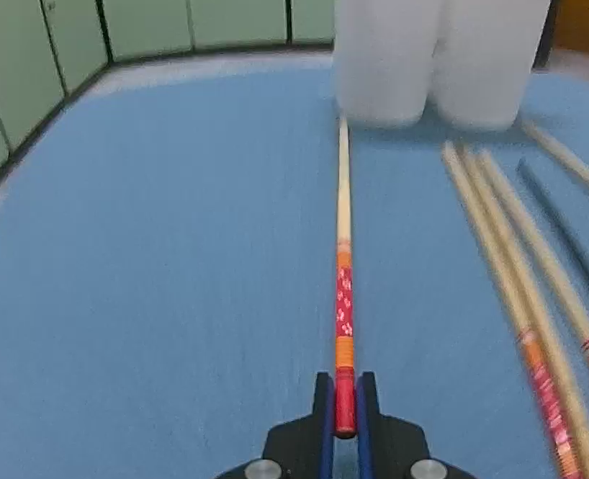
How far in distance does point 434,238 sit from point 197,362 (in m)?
0.128

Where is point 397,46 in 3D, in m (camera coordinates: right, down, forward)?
(0.063, -0.127, 0.263)

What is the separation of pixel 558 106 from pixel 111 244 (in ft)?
1.234

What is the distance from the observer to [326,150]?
281 mm

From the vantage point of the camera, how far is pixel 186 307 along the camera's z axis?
193 millimetres

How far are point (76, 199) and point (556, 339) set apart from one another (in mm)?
285

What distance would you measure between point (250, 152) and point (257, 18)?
1.829 metres

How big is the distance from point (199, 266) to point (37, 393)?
100 millimetres

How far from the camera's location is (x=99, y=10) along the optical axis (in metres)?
1.831

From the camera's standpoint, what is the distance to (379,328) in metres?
0.177

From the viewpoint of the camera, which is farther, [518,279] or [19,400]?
[518,279]

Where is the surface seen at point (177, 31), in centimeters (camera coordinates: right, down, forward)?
(-57.9, -100.2, 191.3)

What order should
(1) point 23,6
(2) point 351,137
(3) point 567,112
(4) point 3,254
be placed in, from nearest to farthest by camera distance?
1. (4) point 3,254
2. (2) point 351,137
3. (3) point 567,112
4. (1) point 23,6

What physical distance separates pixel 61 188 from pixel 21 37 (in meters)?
1.558

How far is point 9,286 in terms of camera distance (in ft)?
0.704

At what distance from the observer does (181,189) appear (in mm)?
262

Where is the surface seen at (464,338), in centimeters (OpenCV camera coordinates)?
(7.0, 4.0, 16.9)

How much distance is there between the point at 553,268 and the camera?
0.617 ft

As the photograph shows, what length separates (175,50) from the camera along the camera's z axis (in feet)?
6.507

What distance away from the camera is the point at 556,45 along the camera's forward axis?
2.111 meters

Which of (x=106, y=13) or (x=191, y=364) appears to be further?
(x=106, y=13)

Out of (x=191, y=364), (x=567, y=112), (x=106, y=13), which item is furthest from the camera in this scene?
(x=106, y=13)

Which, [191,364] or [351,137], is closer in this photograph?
[191,364]
